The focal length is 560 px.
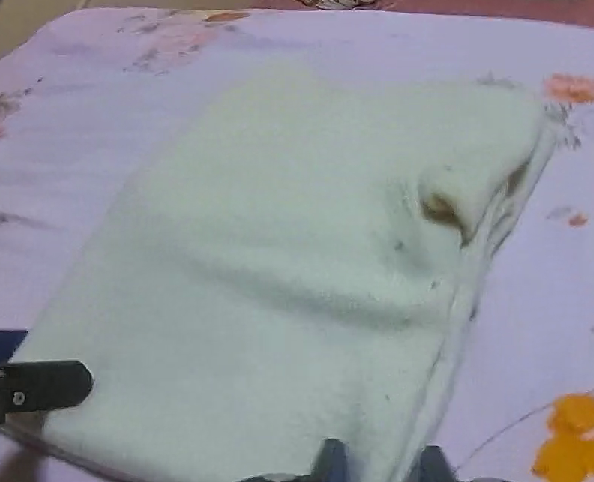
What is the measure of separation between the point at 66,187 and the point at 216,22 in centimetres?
33.4

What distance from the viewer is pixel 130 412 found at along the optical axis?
175 mm

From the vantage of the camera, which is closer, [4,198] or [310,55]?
[4,198]

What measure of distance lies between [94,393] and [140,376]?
19 millimetres

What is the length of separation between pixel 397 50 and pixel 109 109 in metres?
0.273

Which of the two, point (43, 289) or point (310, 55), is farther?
point (310, 55)

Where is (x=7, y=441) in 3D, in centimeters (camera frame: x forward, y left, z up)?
(21.8, 13.5, -8.3)

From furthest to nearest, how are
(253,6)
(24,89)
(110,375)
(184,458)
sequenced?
(253,6) → (24,89) → (110,375) → (184,458)

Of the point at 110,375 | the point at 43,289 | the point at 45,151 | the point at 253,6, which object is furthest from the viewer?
the point at 253,6

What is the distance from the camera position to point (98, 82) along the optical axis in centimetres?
58.5

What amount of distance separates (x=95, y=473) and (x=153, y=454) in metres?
0.039

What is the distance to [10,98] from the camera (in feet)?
2.019

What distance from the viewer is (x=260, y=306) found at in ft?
0.647

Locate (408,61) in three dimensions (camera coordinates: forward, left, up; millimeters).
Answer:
(454, -89, 155)

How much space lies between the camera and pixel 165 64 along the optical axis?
22.79 inches

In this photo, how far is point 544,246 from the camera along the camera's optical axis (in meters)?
0.239

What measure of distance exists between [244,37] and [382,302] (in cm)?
49.1

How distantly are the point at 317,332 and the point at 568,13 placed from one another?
1.647 meters

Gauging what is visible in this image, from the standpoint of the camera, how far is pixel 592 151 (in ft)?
0.985

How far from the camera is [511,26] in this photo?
0.495 metres

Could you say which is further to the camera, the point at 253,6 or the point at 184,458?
the point at 253,6

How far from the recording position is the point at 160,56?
60.1 cm

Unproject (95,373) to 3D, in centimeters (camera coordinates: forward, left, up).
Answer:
(19.0, 7.4, -4.5)
